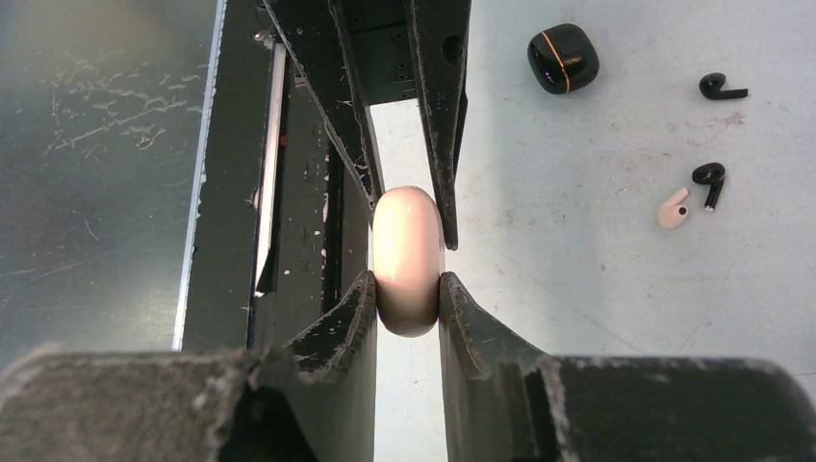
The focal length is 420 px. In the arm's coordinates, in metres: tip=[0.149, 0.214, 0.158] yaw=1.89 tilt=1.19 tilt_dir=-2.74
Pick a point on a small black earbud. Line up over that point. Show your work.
Small black earbud: pixel (712, 81)
Going straight down, the gripper lands at: (409, 281)
Offset right in the picture ~ 0.187 m
Offset up in the picture ~ 0.156 m
Picture right, in the arm's axes = (cos(yaw), sin(yaw)) = (cos(1.89), sin(1.89)) = (-0.314, 0.949)
Picture up, in the arm's axes = (-sin(yaw), cos(yaw)) = (-0.949, -0.314)
Move = offset right * picture right + offset up * picture up = 0.187 * (-0.314, 0.949) + 0.156 * (-0.949, -0.314) = (-0.207, 0.128) m
Goal = tip + move = (0.149, 0.214) + (-0.207, 0.128) = (-0.058, 0.342) m
Length of the move = sqrt((-0.207)**2 + 0.128**2) = 0.243 m
Lined up to begin with (within 0.02 m)? 0.243 >= 0.02, so no
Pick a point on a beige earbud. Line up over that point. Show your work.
Beige earbud: pixel (673, 212)
Going straight down, the gripper lands at: (409, 281)
Offset right in the picture ~ 0.145 m
Offset up in the picture ~ 0.062 m
Picture right, in the arm's axes = (cos(yaw), sin(yaw)) = (cos(1.89), sin(1.89)) = (-0.314, 0.949)
Picture up, in the arm's axes = (-sin(yaw), cos(yaw)) = (-0.949, -0.314)
Move = offset right * picture right + offset up * picture up = 0.145 * (-0.314, 0.949) + 0.062 * (-0.949, -0.314) = (-0.104, 0.118) m
Goal = tip + move = (0.149, 0.214) + (-0.104, 0.118) = (0.045, 0.332) m
Length of the move = sqrt((-0.104)**2 + 0.118**2) = 0.157 m
Lined up to begin with (within 0.02 m)? 0.157 >= 0.02, so no
